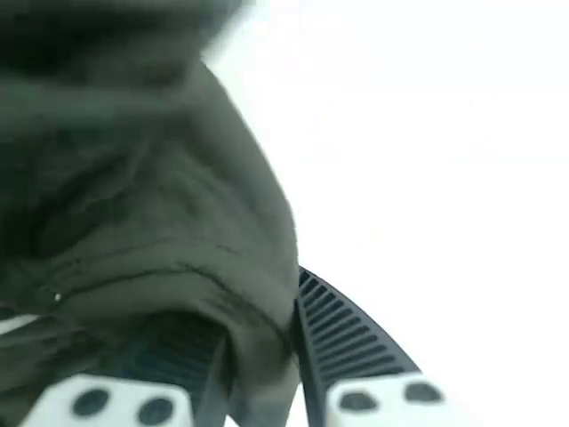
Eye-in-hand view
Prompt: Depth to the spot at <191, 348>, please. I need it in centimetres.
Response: 9.2 cm

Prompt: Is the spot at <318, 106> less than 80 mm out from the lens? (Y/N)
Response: N

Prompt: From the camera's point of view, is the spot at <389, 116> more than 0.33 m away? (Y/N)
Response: N

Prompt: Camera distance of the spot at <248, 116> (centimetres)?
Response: 13.8 cm

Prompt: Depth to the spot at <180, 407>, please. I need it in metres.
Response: 0.070 m

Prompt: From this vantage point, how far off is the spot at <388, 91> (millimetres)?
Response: 137 mm

